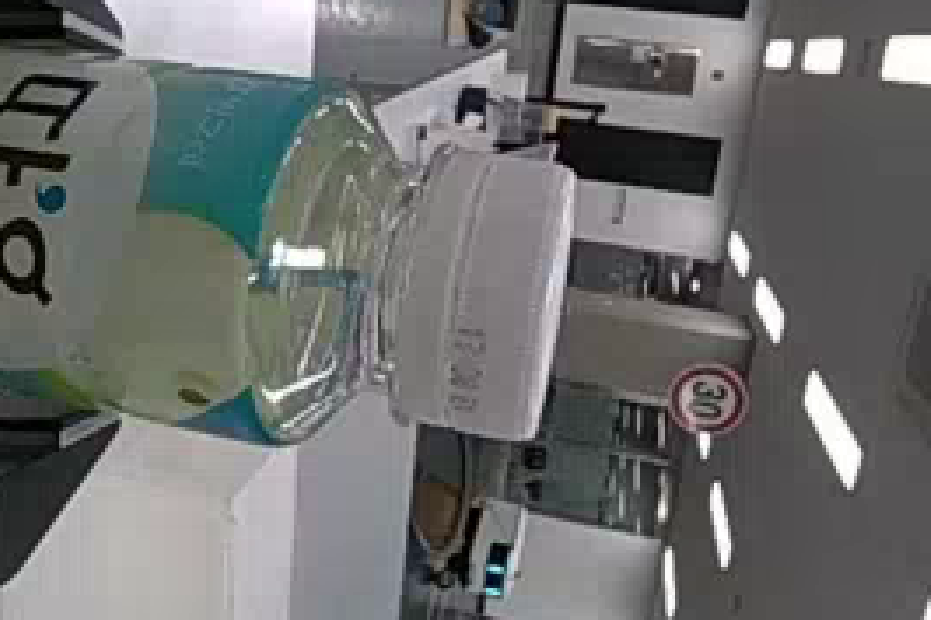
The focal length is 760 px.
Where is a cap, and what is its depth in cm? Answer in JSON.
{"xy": [484, 292], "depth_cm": 9.8}
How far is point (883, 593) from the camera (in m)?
3.956
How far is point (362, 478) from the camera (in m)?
0.525
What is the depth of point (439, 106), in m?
1.284
